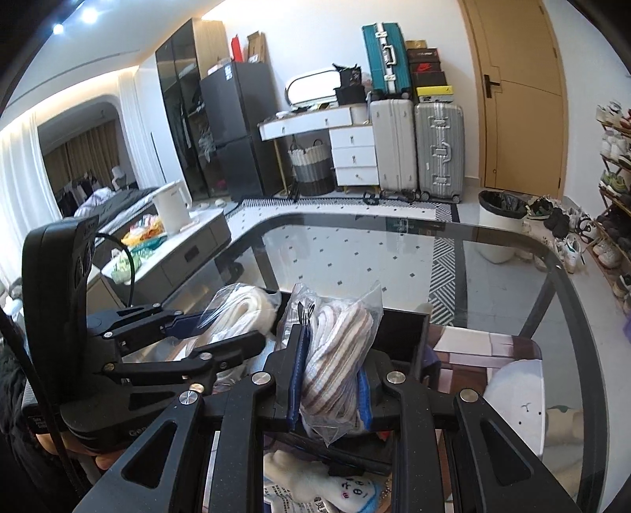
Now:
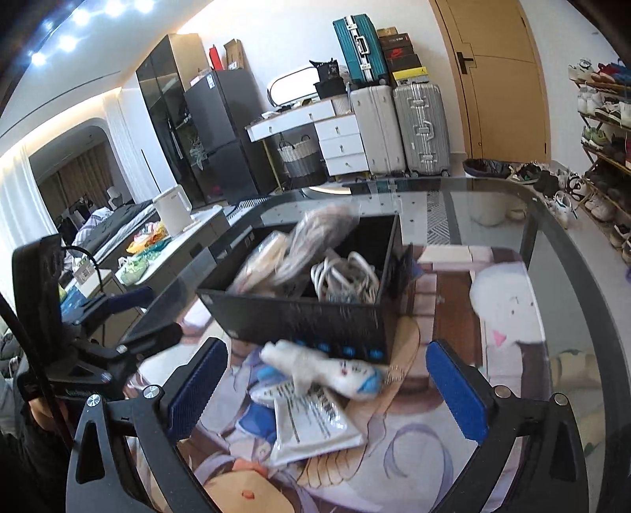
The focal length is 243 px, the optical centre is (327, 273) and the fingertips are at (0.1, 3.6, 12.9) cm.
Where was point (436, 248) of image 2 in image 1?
[453, 330]
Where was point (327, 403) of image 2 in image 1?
[322, 508]
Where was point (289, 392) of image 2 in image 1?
[284, 493]
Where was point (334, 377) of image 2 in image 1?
[334, 497]
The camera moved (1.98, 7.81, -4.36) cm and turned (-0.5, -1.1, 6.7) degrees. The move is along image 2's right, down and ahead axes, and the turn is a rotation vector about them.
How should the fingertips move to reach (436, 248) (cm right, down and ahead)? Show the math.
In image 1: (453, 330)
Lens distortion: too large to triangulate
Estimated depth ~ 28.4 cm
Right of the camera ~ 13.7 cm
Down from the camera ~ -3.3 cm
Offset = (right, down, depth) - fingertips = (13.7, -3.3, 28.4) - (0.1, 3.6, 12.9) = (13.6, -6.9, 15.5) cm
If I closed now, would that point be between the fingertips? no
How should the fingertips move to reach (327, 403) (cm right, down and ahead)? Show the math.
In image 1: (322, 508)
Lens distortion: too large to triangulate
Estimated depth ~ 16.2 cm
Right of the camera ~ 0.0 cm
Down from the camera ~ 9.6 cm
Offset = (right, down, depth) - fingertips = (0.0, 9.6, 16.2) - (0.1, 3.6, 12.9) = (-0.1, 6.0, 3.3) cm
If I closed now, would that point be between the fingertips? no
